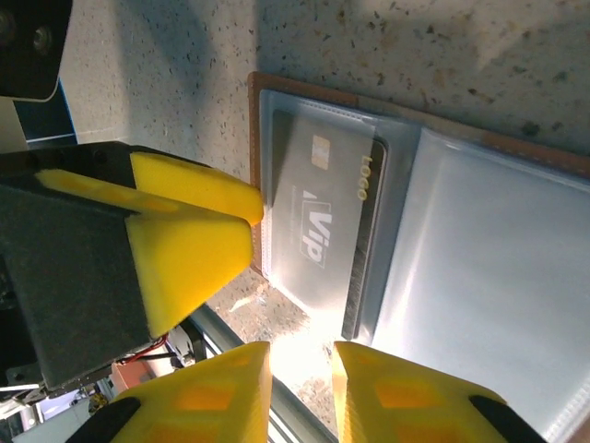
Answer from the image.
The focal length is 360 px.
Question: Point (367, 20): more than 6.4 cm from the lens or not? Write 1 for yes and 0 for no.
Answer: 1

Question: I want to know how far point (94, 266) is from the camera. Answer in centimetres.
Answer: approx. 9.2 cm

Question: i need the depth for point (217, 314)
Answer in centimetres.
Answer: approx. 29.7 cm

